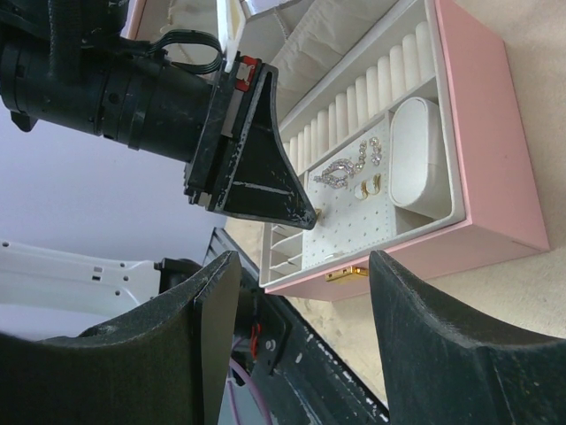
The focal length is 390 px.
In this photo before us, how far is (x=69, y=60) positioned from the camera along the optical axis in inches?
7.98

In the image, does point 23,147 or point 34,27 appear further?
point 23,147

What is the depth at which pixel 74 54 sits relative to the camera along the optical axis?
0.200m

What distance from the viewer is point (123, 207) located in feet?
2.353

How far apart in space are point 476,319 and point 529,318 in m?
0.186

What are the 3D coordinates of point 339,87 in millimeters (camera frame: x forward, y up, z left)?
(343, 112, -51)

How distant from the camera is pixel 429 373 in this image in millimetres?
74

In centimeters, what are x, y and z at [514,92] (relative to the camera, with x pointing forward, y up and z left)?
(26.4, 8.6, -16.6)

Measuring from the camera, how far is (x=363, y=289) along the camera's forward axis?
1.098ft

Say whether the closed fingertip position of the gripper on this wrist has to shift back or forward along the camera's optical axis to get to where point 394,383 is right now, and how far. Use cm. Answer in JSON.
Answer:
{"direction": "back", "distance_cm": 4.6}

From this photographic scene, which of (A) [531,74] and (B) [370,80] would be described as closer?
(A) [531,74]

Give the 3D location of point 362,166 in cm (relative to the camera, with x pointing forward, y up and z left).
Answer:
(28.1, 3.4, -5.9)

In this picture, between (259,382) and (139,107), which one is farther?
(259,382)

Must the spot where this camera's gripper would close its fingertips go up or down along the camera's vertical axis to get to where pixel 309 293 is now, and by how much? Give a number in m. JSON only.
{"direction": "down", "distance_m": 0.057}

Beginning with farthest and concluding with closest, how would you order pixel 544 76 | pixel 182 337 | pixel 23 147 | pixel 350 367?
pixel 23 147 → pixel 350 367 → pixel 544 76 → pixel 182 337

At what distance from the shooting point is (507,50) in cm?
28.1

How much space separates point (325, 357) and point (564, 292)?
23.7 cm

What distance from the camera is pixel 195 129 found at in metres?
0.237

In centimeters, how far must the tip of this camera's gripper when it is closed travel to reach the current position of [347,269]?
12.7

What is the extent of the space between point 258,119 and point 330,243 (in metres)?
0.107

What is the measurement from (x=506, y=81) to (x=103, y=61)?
0.263 meters

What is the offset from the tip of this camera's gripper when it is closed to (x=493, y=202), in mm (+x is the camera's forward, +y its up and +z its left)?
(53, 23, -107)

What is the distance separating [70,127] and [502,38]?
31.2 cm

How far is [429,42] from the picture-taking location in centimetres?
25.9

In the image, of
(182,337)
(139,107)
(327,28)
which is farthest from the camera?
(327,28)

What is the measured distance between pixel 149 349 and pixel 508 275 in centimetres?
24.4

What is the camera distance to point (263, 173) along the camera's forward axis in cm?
26.7
